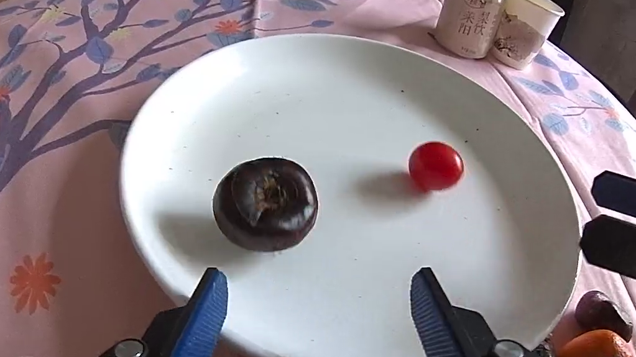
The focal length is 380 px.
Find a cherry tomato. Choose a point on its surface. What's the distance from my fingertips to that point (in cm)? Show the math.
Where the fingertips would meet: at (317, 281), depth ~ 13.1 cm
Cherry tomato: at (434, 164), depth ~ 20.5 cm
Ahead = object depth - fingertip depth = 20.5 - 13.1 = 7.4 cm
Right of the fingertips ~ 6.5 cm
Down from the fingertips ~ -4.5 cm
Total distance = sqrt(ahead**2 + right**2 + down**2) = sqrt(7.4**2 + 6.5**2 + (-4.5)**2) = 10.8 cm
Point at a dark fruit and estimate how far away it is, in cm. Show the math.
Position in the image: (265, 206)
Edge pixels: (212, 204), (318, 204)
Size in the image = 318 - 212 = 106 px
True size ~ 4.4 cm
Depth = focal length * true size / size in the image = 380 * 4.4 / 106 = 15.8 cm
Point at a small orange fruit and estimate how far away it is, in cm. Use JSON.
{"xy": [587, 352], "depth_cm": 13.1}
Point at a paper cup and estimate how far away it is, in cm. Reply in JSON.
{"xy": [531, 15], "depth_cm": 32.8}
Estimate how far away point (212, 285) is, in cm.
10.6
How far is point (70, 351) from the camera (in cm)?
13.2
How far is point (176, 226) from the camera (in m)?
0.168
